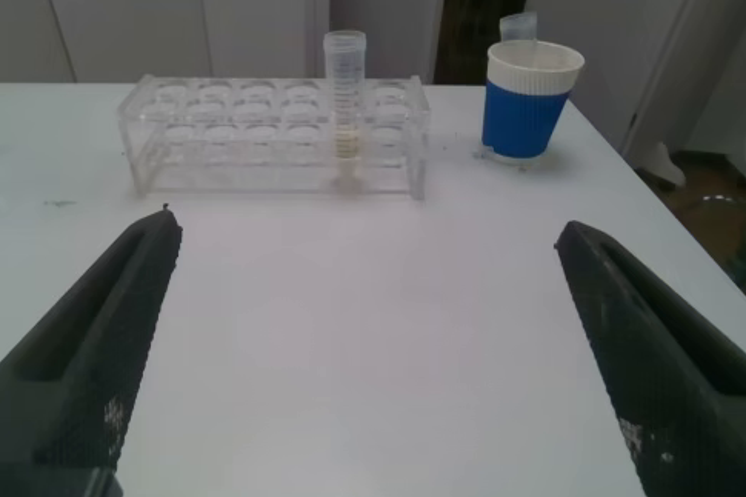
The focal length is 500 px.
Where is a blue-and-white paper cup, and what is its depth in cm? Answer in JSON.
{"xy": [531, 80], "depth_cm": 40.0}
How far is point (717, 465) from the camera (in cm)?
7.1
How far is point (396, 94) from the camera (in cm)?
41.5
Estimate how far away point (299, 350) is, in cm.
29.4
